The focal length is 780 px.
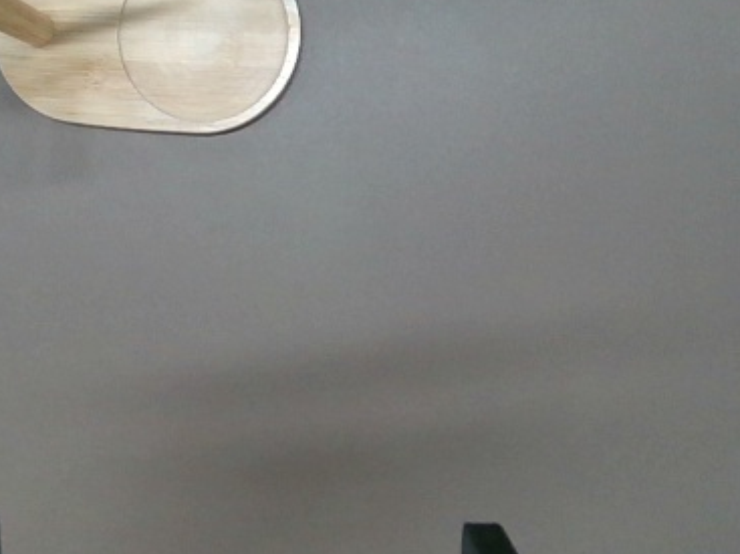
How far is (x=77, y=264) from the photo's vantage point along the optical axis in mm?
545

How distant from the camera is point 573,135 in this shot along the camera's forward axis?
54.5cm

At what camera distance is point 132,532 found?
1.868 ft

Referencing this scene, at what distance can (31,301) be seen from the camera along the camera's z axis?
1.796 ft

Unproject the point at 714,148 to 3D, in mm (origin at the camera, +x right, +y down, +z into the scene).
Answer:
(230, -88, 549)

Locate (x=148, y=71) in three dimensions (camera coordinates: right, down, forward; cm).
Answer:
(-15.5, -14.3, 52.5)

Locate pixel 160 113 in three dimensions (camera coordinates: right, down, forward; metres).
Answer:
(-0.147, -0.114, 0.529)

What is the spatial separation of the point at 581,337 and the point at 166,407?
29.8 centimetres

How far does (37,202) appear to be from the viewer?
0.54 m

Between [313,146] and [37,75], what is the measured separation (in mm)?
202

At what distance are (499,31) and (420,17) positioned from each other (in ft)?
0.18

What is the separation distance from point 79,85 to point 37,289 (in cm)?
15.0

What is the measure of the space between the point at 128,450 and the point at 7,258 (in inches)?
6.52

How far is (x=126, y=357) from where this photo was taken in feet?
1.82

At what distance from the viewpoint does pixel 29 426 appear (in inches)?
21.97

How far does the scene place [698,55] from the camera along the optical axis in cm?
54.1

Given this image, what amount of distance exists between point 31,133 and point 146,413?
0.22 meters

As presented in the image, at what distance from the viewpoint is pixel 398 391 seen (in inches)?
22.15
